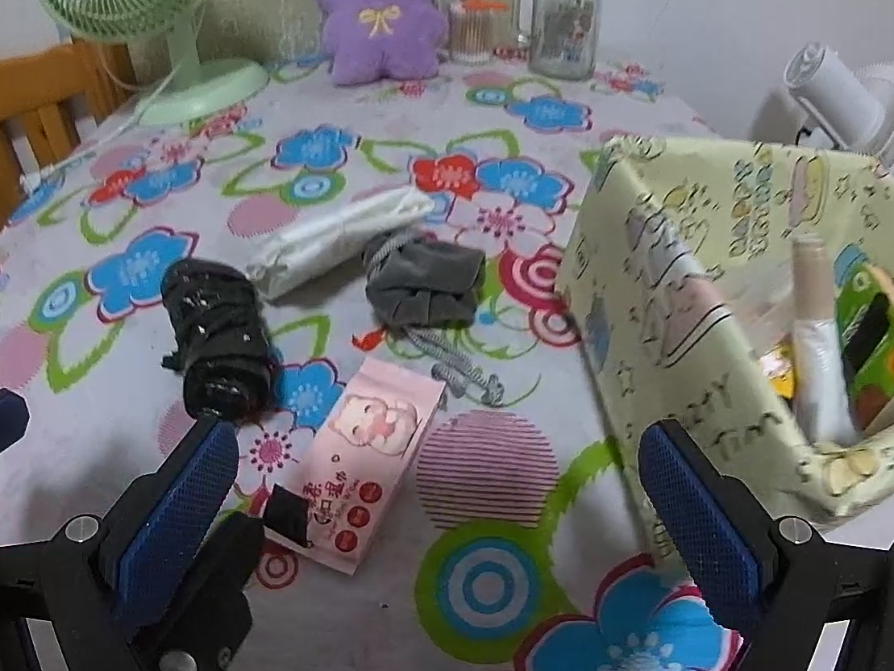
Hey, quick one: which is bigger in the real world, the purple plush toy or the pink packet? purple plush toy
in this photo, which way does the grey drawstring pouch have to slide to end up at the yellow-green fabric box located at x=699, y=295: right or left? right
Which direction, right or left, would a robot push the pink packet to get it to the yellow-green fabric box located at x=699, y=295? right
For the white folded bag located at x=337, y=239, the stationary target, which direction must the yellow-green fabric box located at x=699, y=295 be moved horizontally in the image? left
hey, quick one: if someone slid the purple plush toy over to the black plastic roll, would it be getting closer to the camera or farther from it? closer
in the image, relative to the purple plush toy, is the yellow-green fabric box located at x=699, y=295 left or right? right
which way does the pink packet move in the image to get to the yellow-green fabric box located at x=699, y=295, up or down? up
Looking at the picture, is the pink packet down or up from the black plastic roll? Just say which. down
